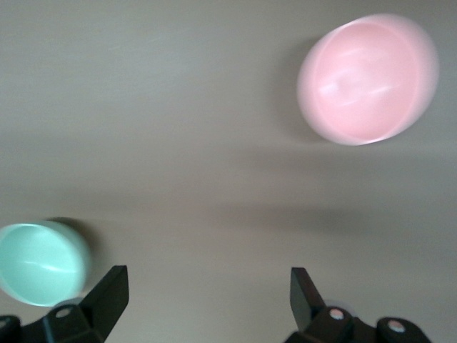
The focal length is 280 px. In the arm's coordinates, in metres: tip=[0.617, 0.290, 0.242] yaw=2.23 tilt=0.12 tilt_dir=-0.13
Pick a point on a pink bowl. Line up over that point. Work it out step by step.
Pink bowl: pixel (368, 79)
Spot straight below the gripper: (235, 179)
Gap right in the picture ≈ 0.171 m
Gap up in the picture ≈ 0.134 m
Picture right, in the arm's axes = (cos(yaw), sin(yaw)) = (cos(2.23), sin(2.23)) = (-0.612, 0.790)
Picture up, in the arm's axes = (-sin(yaw), cos(yaw)) = (-0.790, -0.612)
Move = gap right · picture right + gap up · picture up = 0.171 · (-0.612, 0.790) + 0.134 · (-0.790, -0.612) = (-0.211, 0.053) m
Goal = tip + move = (0.617, 0.290) + (-0.211, 0.053) = (0.406, 0.343) m
Distance to move = √((-0.211)² + 0.053²) = 0.218 m
Already lined up (within 0.02 m)? 0.218 ≥ 0.02, so no
